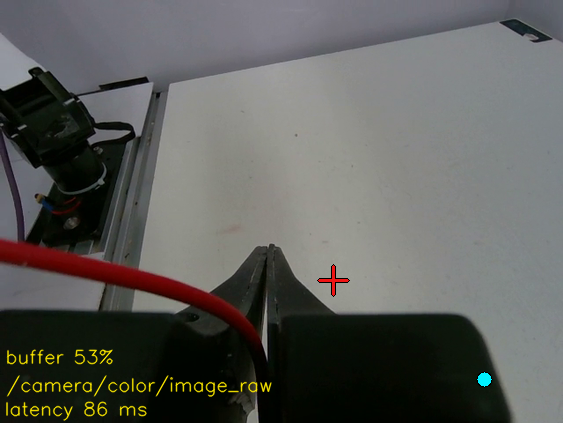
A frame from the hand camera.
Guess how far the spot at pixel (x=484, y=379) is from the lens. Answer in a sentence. Relative to the camera, the spot at pixel (x=484, y=379) sits at a depth of 3.0 centimetres.
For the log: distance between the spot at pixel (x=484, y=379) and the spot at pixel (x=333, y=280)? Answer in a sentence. The estimated distance from the spot at pixel (x=333, y=280) to the spot at pixel (x=484, y=379) is 30.9 centimetres.
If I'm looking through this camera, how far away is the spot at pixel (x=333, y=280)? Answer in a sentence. The depth at the spot at pixel (x=333, y=280) is 33.4 centimetres.
